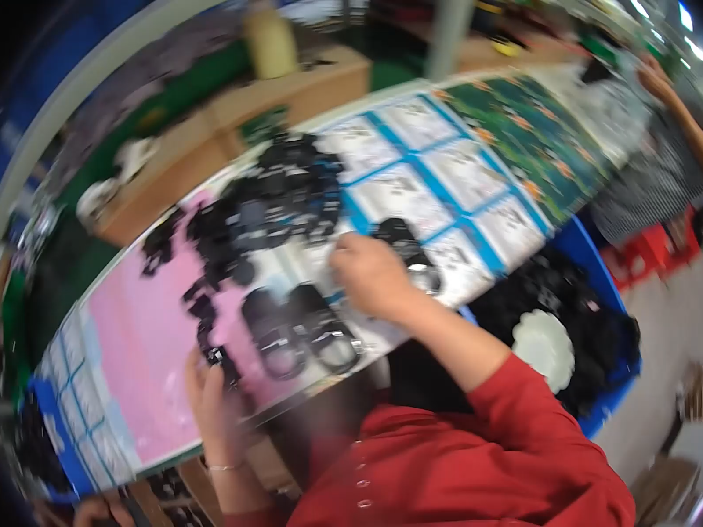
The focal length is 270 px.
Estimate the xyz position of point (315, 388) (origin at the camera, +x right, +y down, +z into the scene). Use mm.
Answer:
(-52, 169, 339)

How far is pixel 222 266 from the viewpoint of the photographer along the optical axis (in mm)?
385

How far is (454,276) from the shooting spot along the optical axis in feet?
1.217

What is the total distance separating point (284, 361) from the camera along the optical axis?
1.130 feet

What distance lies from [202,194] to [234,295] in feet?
0.668

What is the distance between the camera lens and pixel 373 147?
0.451 meters

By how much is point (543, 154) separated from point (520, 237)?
24.5 centimetres

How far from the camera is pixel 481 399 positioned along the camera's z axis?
0.256 metres

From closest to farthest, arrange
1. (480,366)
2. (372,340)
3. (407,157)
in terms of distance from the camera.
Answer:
1. (480,366)
2. (372,340)
3. (407,157)

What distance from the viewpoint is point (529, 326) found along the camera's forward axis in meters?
0.578

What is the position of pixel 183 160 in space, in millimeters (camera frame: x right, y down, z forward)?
(-308, -192, 398)

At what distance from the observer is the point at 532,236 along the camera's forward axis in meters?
0.387

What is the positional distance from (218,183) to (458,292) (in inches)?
17.50

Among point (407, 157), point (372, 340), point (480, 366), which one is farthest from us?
point (407, 157)

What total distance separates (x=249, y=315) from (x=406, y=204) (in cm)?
29.2

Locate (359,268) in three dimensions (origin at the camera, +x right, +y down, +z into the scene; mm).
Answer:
(9, 5, 296)

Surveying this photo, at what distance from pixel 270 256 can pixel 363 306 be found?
0.176 metres

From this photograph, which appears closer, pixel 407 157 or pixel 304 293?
pixel 304 293

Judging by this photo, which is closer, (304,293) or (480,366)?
(480,366)

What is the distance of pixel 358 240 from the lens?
12.51 inches

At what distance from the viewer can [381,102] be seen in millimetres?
488

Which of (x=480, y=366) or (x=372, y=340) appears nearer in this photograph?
(x=480, y=366)

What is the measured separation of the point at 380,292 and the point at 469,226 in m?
0.209
